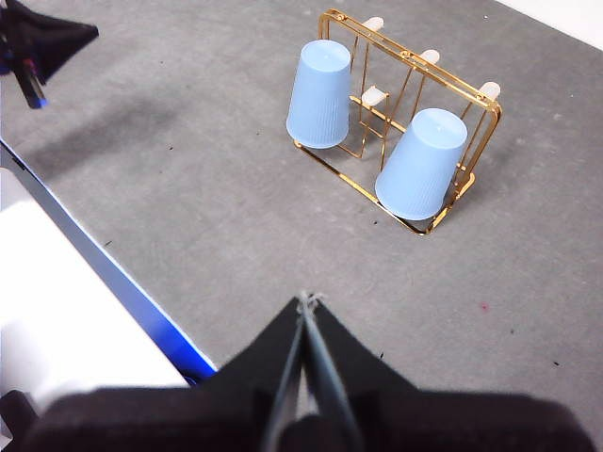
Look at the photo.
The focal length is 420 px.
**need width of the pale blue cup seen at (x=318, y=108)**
7 cm

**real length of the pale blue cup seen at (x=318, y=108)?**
12 cm

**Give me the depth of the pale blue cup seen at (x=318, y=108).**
48 cm

